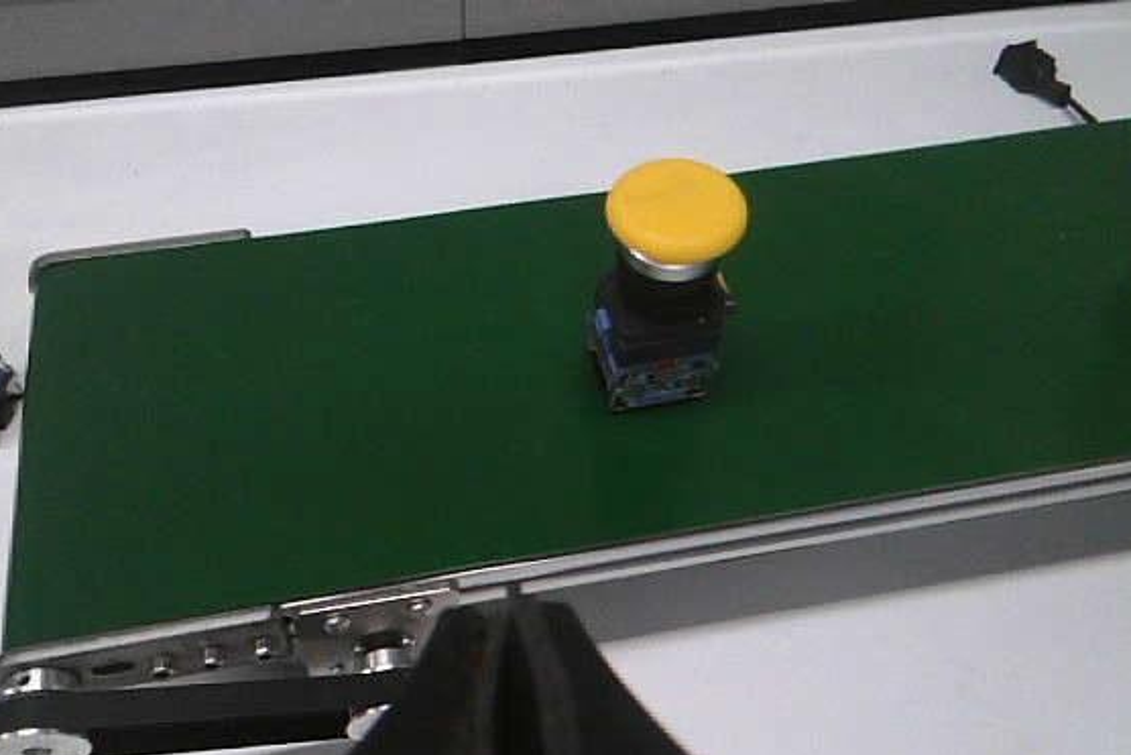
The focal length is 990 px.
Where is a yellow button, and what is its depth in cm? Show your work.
Pixel: (676, 212)
Endpoints: (607, 211), (747, 211)
Span in pixels = 747 - 607 = 140 px
Real span: about 3.9 cm
Depth = focal length * real span / span in pixels = 990 * 3.9 / 140 = 27.6 cm
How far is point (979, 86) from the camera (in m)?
0.531
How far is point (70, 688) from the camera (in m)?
0.279
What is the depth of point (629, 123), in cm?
51.4
